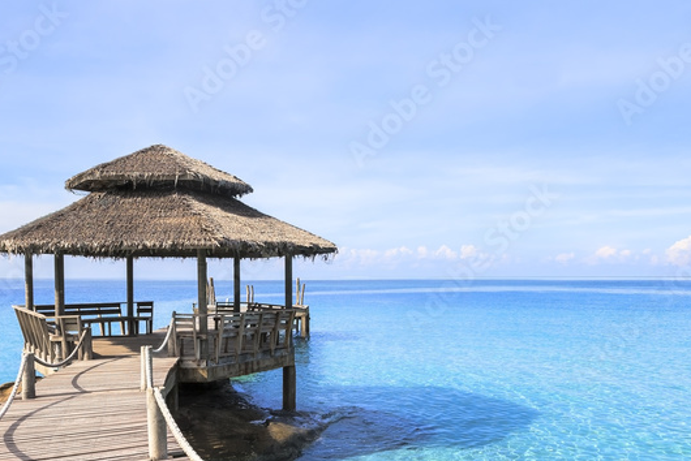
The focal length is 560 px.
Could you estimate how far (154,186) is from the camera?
49.8 ft

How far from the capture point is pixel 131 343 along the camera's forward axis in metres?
15.1

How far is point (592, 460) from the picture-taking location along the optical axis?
11.6 m

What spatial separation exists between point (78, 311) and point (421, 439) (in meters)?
10.3

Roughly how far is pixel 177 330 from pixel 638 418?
42.1 ft

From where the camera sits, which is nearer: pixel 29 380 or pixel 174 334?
pixel 29 380

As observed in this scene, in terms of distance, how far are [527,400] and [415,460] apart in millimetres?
7372

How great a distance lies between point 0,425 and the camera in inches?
322

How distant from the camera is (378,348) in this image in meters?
30.7

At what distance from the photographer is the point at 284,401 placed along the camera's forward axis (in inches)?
587

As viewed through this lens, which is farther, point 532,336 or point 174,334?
point 532,336

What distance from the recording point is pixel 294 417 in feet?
47.2

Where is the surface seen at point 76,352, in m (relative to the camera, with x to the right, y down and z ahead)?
(-6.43, 2.97, 12.99)

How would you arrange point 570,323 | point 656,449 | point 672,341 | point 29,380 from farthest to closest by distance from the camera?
point 570,323 → point 672,341 → point 656,449 → point 29,380

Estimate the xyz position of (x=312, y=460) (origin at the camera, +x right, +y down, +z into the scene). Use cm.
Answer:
(-71, 493, 1137)

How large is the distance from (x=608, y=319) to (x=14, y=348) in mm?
47979

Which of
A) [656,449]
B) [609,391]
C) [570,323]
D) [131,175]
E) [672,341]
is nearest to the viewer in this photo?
[656,449]

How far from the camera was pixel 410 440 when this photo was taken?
12915mm

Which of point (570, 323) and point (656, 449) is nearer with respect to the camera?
point (656, 449)

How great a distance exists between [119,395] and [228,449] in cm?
263

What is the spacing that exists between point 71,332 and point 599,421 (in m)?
14.0

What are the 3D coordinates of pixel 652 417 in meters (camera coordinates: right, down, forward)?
(8.46, 5.25, 15.11)

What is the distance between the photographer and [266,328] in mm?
13063
